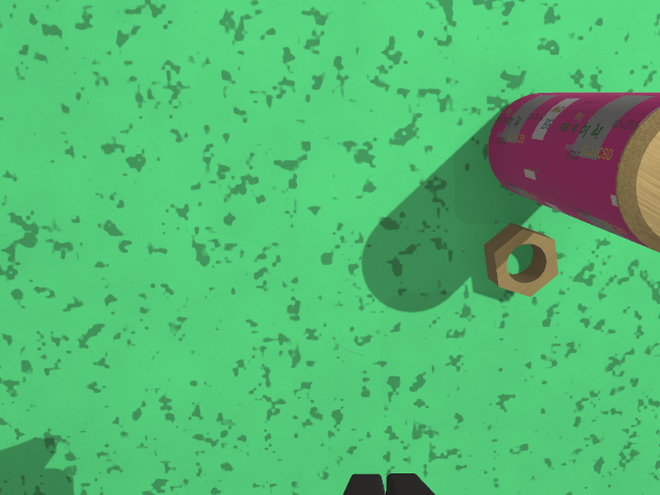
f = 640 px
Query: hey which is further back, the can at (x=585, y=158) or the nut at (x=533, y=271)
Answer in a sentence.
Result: That's the nut.
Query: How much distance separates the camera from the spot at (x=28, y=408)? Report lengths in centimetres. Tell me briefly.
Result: Close to 34.1cm.
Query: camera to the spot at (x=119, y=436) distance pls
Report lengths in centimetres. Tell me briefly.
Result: About 34.9cm.
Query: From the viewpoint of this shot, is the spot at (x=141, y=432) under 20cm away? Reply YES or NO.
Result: NO
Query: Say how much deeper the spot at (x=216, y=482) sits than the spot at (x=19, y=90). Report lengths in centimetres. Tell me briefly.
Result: Roughly 5.7cm.
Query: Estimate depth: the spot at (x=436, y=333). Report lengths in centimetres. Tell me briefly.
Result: 35.2cm or so.
